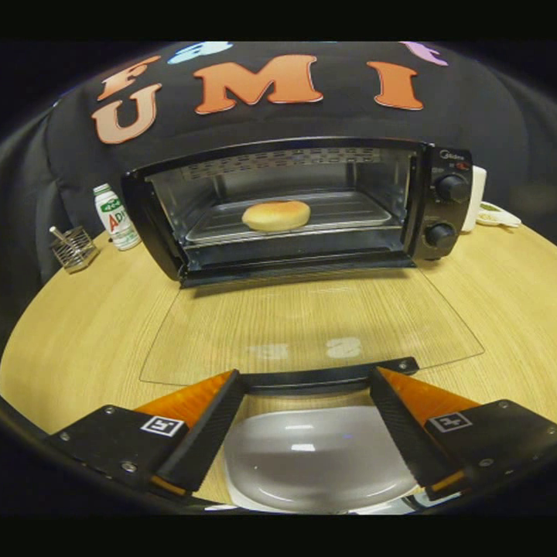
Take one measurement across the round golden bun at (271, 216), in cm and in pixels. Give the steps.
Real size ≈ 7.1 cm
Endpoints: (241, 219), (310, 214)
Size in pixels = √((310 - 241)² + (219 - 214)²) = 69 px
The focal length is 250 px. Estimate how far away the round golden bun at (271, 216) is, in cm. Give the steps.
Distance = focal length · real size / size in pixels = 250 · 7.1 / 69 = 25.7 cm
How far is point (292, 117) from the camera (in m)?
0.66
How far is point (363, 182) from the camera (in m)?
0.37
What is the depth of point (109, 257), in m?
0.47
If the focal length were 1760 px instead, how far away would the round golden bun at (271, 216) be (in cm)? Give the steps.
Distance = focal length · real size / size in pixels = 1760 · 7.1 / 69 = 181.1 cm
